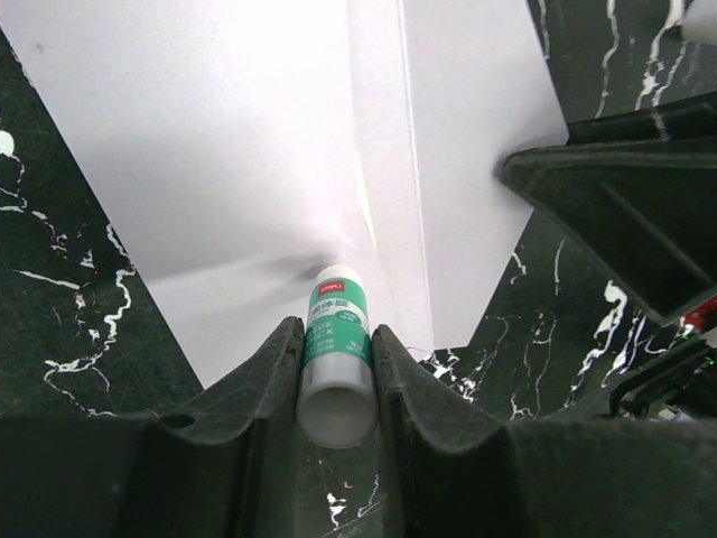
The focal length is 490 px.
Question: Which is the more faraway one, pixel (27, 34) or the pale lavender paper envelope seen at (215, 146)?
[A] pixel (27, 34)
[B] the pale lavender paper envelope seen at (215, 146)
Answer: B

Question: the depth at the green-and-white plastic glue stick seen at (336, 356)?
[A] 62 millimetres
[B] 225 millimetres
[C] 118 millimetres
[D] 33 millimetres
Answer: C

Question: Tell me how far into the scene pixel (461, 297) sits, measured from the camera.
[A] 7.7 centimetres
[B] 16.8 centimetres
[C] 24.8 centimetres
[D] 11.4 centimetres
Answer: C

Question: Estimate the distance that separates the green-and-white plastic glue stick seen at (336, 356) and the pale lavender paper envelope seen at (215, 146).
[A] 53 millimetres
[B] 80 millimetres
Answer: B

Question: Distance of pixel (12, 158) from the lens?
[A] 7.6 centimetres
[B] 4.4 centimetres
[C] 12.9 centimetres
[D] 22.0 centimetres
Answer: C

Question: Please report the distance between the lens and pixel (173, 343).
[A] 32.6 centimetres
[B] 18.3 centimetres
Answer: B

